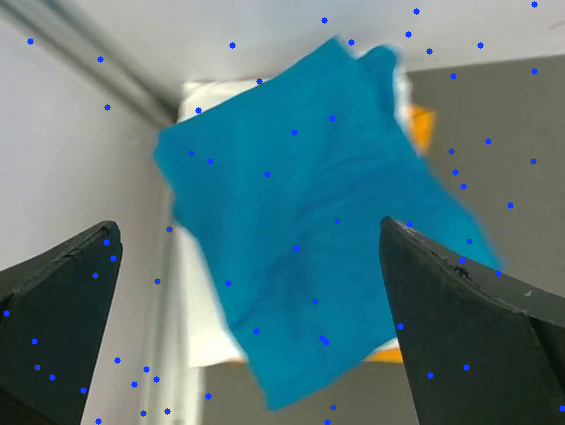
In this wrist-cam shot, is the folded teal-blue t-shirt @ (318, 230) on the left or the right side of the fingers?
right
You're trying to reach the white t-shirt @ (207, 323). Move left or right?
left
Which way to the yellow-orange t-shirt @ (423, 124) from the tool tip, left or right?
right
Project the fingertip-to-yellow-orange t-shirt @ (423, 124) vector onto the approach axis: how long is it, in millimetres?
180 mm
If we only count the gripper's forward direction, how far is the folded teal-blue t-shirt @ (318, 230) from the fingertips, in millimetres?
73 mm
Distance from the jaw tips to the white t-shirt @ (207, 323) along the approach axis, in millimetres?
41 mm
